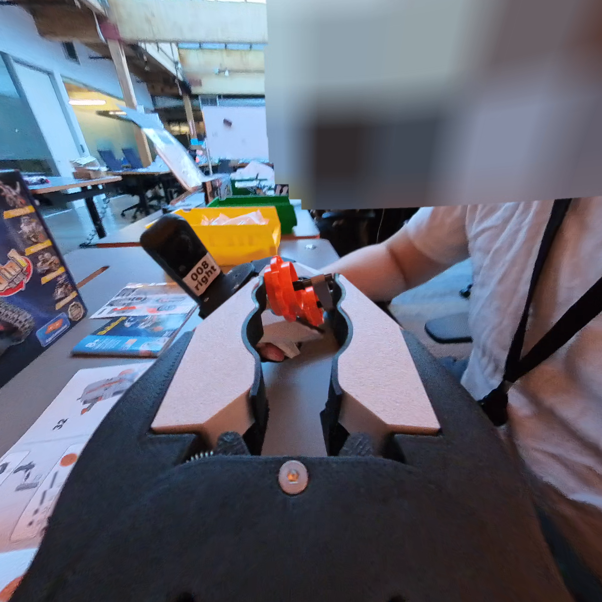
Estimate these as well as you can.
- Give the depth of the spot at (23, 132) relative to the camera. A rough figure will do.
- Somewhere near 4256 millimetres.
- Quick check: how far is the spot at (23, 132) from the grey table near (130, 260)? A rough figure will do.
- I get 6182 millimetres.
- Give me the depth of the dark kit box near (29, 277). A rough figure will do.
- Estimated at 335 millimetres.
